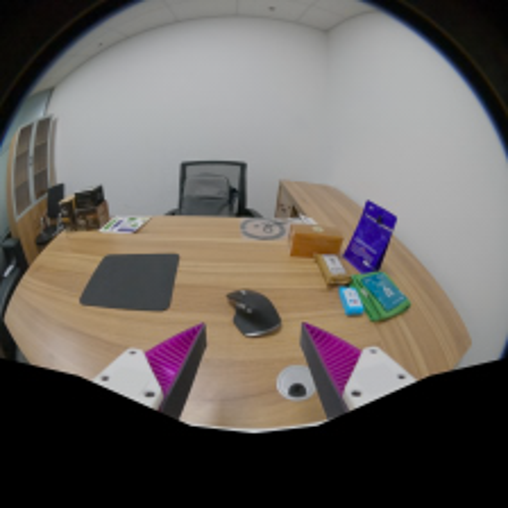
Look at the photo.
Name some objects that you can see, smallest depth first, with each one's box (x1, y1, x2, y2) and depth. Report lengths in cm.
1. black computer mouse: [227, 290, 281, 338], 35.6 cm
2. green packet: [352, 272, 410, 322], 39.1 cm
3. blue small box: [338, 288, 363, 315], 40.4 cm
4. black mouse pad: [79, 254, 179, 311], 41.9 cm
5. brown snack packet: [313, 254, 352, 286], 48.6 cm
6. purple pouch: [345, 202, 397, 272], 51.9 cm
7. orange-brown box: [288, 225, 342, 259], 54.3 cm
8. paper booklet: [100, 215, 150, 234], 66.8 cm
9. gray backpack: [179, 172, 238, 215], 107.5 cm
10. black office chair: [166, 161, 261, 218], 118.2 cm

